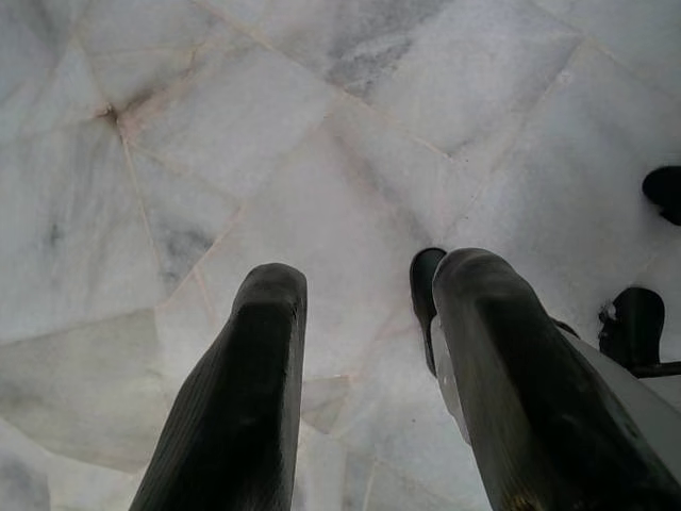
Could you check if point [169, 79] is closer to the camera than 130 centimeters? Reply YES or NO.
YES
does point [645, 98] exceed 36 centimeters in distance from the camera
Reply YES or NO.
YES
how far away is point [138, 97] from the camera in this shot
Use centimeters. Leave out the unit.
67.8
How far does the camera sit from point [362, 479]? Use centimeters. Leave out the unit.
65.2
